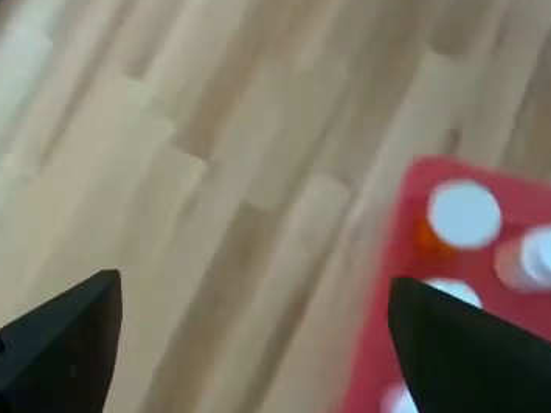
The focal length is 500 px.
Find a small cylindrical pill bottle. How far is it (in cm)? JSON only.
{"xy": [547, 261], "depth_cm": 32.7}
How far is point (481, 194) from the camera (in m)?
0.345
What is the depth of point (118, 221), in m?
0.441
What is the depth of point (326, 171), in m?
0.428
